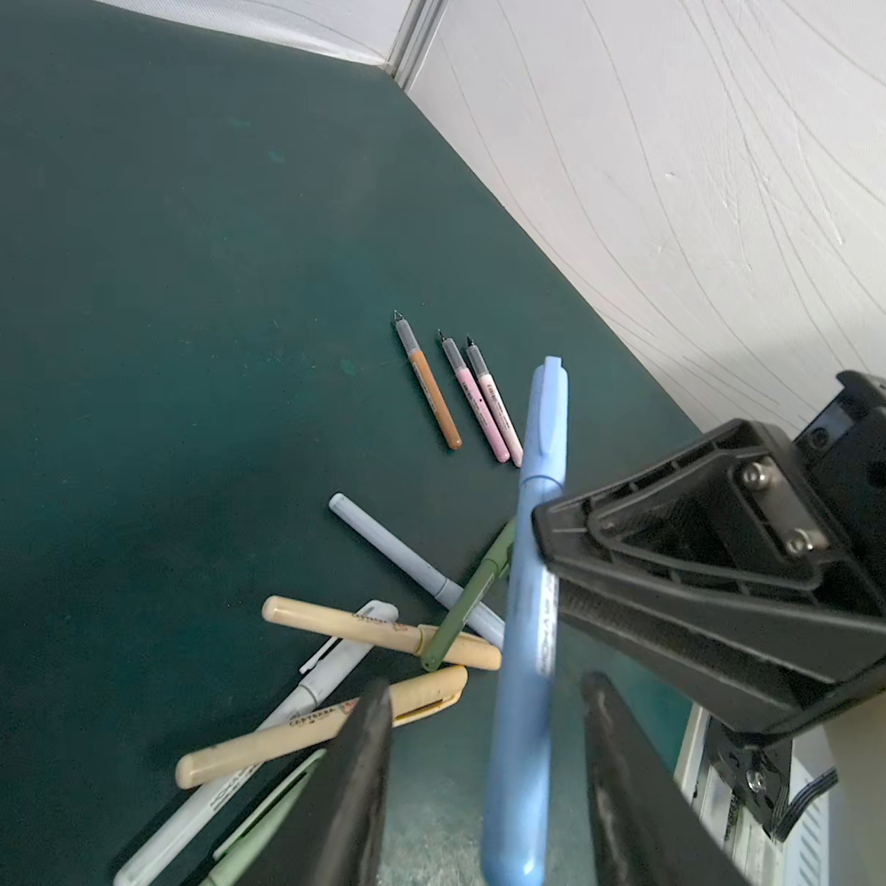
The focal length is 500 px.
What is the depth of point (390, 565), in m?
0.292
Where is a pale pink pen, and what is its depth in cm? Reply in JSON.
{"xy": [472, 348], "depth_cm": 43.4}
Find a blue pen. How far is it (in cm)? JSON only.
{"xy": [520, 754], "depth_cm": 9.1}
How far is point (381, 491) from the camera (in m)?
0.315
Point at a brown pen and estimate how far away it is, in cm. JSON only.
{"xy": [402, 327], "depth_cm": 40.1}
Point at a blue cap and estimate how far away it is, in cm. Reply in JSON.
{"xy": [545, 435], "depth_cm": 14.6}
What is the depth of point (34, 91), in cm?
33.1
